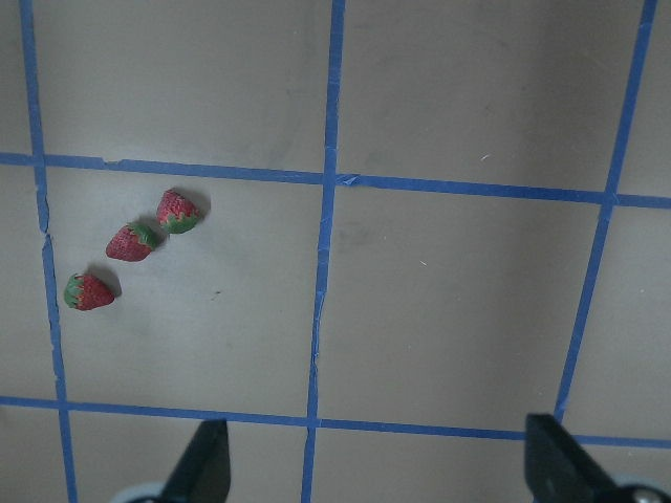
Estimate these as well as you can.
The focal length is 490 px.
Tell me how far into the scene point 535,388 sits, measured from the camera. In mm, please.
Approximately 459 mm
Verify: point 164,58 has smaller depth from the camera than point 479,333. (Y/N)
Y
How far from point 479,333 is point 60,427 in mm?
Approximately 416 mm
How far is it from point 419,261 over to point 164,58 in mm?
Approximately 266 mm
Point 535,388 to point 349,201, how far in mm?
Approximately 250 mm
